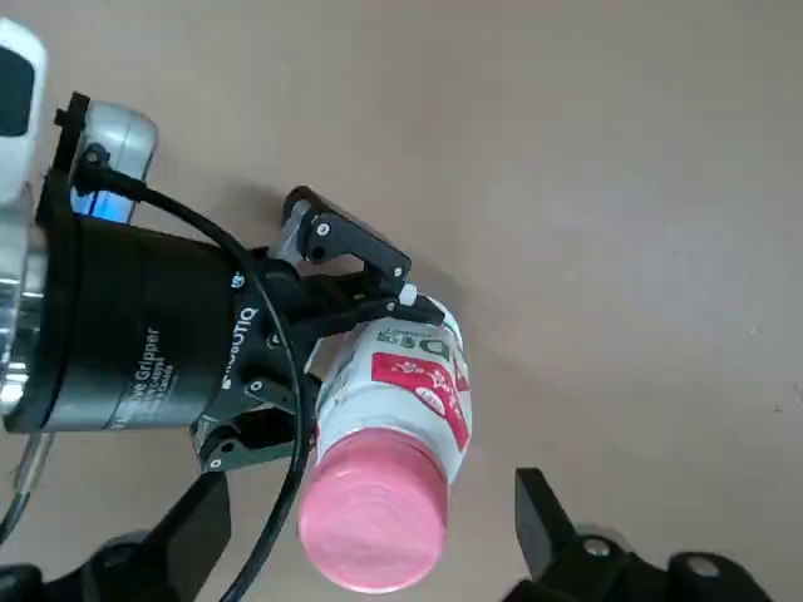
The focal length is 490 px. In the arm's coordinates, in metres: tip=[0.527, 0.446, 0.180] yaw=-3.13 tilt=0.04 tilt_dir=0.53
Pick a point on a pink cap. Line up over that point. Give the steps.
Pink cap: at (375, 514)
Where the gripper would land: (376, 473)
Gap right in the image ≈ 0.002 m
Gap up in the image ≈ 0.003 m
Image right, in the arm's axes = (cos(yaw), sin(yaw)) = (cos(-3.13), sin(-3.13)) = (-1.000, -0.012)
Image up, in the arm's axes = (-sin(yaw), cos(yaw)) = (0.012, -1.000)
Move = gap right × image right + gap up × image up = 0.002 × (-1.000, -0.012) + 0.003 × (0.012, -1.000) = (-0.002, -0.003) m
New position = tip + move = (0.527, 0.446) + (-0.002, -0.003) = (0.525, 0.443) m
Length of the move = √((-0.002)² + (-0.003)²) = 0.004 m
Lined up before moving (within 0.02 m)? 0.004 < 0.02, so yes
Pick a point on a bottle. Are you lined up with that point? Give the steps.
Bottle: at (398, 383)
Where the gripper would land: (376, 473)
Gap right in the image ≈ 0.006 m
Gap up in the image ≈ 0.026 m
Image right, in the arm's axes = (cos(yaw), sin(yaw)) = (cos(-3.13), sin(-3.13)) = (-1.000, -0.012)
Image up, in the arm's axes = (-sin(yaw), cos(yaw)) = (0.012, -1.000)
Move = gap right × image right + gap up × image up = 0.006 × (-1.000, -0.012) + 0.026 × (0.012, -1.000) = (-0.006, -0.026) m
New position = tip + move = (0.527, 0.446) + (-0.006, -0.026) = (0.521, 0.420) m
Length of the move = √((-0.006)² + (-0.026)²) = 0.027 m
Lined up (within 0.02 m)? 0.027 ≥ 0.02, so no
